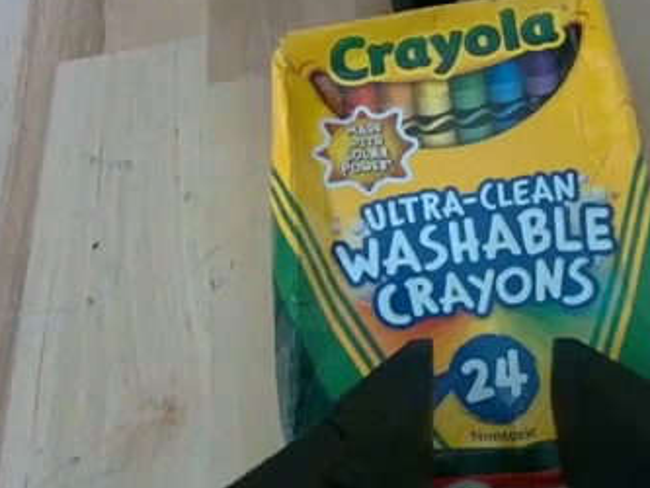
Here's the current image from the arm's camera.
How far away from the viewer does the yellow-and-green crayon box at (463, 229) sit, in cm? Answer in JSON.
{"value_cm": 12.0}
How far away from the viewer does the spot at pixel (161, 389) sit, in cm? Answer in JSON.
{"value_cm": 14.1}
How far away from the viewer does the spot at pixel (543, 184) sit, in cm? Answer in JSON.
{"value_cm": 11.9}
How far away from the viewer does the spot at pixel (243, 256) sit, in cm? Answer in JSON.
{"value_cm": 15.2}
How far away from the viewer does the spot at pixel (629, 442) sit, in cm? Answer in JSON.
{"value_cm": 6.9}
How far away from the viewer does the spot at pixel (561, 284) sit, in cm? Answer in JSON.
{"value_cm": 11.0}
